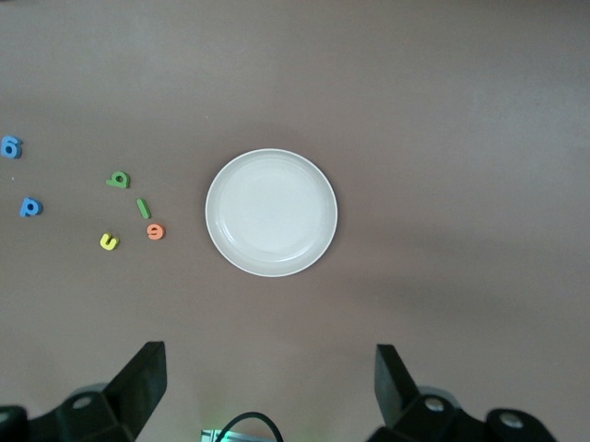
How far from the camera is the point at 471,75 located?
50.4 cm

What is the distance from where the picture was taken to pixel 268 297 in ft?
1.96

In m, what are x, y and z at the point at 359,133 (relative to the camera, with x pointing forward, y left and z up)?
(0.529, -0.093, 0.131)

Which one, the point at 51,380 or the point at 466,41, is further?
the point at 51,380

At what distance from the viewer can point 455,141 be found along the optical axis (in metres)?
0.53

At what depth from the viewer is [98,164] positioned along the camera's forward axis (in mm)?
552

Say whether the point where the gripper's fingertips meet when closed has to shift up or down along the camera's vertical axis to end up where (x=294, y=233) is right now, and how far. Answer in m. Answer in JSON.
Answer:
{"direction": "up", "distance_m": 0.042}

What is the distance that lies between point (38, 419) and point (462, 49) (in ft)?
1.91

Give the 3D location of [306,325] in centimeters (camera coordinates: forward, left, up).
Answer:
(60.8, -1.6, -17.6)

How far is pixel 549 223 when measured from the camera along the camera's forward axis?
1.811 feet

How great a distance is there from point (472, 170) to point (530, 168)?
0.285 ft

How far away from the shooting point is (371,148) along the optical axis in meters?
0.53

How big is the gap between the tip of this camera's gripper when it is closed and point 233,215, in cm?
41.2

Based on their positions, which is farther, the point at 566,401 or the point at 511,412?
the point at 566,401

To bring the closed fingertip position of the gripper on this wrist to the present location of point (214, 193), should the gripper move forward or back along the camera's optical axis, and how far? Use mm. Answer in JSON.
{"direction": "forward", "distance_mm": 380}

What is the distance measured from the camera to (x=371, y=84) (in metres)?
0.51

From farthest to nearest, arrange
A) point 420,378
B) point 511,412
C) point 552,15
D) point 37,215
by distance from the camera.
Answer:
point 420,378 > point 37,215 > point 552,15 > point 511,412

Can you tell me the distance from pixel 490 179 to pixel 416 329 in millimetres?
271

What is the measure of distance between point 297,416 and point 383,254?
34.6cm

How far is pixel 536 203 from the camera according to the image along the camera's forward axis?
21.47 inches

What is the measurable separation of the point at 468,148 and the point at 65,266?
0.68 meters

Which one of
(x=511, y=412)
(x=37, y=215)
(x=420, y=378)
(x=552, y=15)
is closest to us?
(x=511, y=412)

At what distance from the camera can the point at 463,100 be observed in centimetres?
51.3

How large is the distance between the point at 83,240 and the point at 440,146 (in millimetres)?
586

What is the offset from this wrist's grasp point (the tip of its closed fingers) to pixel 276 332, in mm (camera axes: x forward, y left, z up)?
(449, 26, -130)

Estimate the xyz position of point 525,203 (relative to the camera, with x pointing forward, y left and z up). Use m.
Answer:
(0.546, -0.351, 0.029)

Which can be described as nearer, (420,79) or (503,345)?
(420,79)
